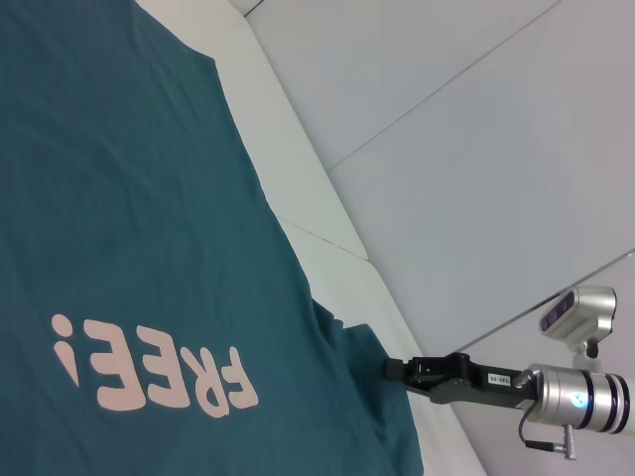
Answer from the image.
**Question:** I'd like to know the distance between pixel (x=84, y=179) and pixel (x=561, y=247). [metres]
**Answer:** I get 0.629 metres.

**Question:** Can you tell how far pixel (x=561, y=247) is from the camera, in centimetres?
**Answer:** Estimated at 80.9 centimetres.

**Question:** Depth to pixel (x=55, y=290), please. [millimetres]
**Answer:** Somewhere near 329 millimetres.

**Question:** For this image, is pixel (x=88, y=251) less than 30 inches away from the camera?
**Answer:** Yes.

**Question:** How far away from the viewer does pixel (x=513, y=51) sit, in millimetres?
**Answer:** It's about 868 millimetres away.

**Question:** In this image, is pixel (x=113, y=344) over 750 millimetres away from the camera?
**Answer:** No.

